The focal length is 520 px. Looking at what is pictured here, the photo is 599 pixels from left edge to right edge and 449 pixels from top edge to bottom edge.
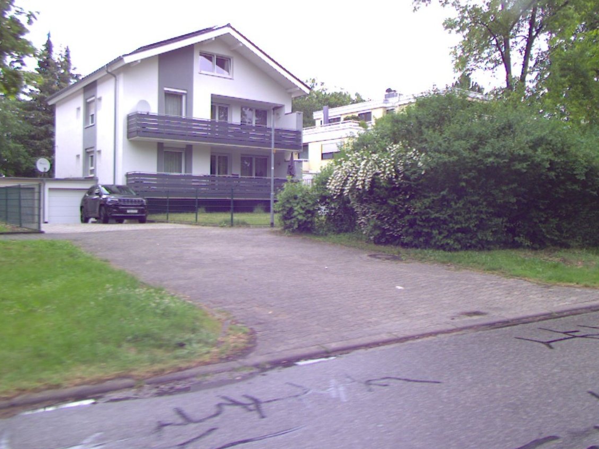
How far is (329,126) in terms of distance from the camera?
1789 inches

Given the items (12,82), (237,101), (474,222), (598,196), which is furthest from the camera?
(237,101)

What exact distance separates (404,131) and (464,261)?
180 inches

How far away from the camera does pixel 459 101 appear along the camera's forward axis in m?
13.8

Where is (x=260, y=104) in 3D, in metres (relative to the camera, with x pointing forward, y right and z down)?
(31.53, -2.41, -7.09)

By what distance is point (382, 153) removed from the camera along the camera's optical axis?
13232 millimetres

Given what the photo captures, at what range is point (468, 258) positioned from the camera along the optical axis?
1152cm

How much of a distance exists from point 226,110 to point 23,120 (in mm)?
26044

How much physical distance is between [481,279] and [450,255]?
7.25ft

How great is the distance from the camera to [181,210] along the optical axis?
22.8 meters

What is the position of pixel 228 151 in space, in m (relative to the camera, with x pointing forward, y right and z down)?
(30.05, -4.16, -4.11)

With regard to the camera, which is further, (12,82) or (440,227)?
(440,227)

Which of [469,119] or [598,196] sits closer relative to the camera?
[469,119]

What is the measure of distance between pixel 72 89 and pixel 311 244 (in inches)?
955

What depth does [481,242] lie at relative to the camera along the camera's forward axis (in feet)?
44.0

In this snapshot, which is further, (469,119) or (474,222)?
(474,222)

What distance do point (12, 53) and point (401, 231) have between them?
944cm

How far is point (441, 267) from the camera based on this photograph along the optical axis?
412 inches

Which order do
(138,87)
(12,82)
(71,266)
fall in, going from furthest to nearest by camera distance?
(138,87) → (12,82) → (71,266)

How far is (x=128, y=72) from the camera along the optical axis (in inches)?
983

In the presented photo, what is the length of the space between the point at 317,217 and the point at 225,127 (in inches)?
495

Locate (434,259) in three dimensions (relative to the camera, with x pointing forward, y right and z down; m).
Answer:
(11.67, 2.97, 0.73)

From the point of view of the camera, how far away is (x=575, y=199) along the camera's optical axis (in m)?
14.1
